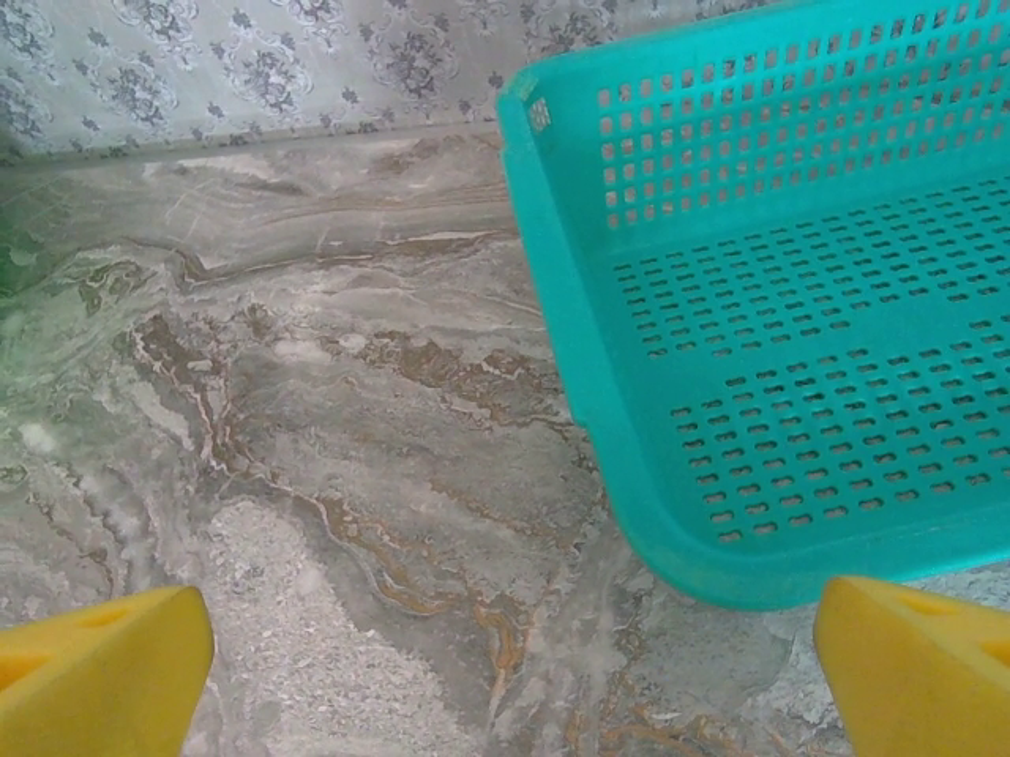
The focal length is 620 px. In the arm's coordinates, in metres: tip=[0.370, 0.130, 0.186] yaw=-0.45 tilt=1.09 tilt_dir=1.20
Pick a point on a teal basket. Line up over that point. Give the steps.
Teal basket: at (763, 196)
Spot straight below the gripper: (586, 744)
Gap right in the image ≈ 0.125 m
Gap up in the image ≈ 0.264 m
Image right, in the arm's axes = (cos(yaw), sin(yaw)) = (cos(-0.45), sin(-0.45)) = (0.900, -0.435)
Image up, in the arm's axes = (-sin(yaw), cos(yaw)) = (0.435, 0.900)
Move = gap right × image right + gap up × image up = 0.125 × (0.900, -0.435) + 0.264 × (0.435, 0.900) = (0.227, 0.183) m
Target = tip + move = (0.370, 0.130) + (0.227, 0.183) = (0.597, 0.313) m
Distance to move = √(0.227² + 0.183²) = 0.292 m
Lined up to begin with (within 0.02 m)? 0.292 ≥ 0.02, so no
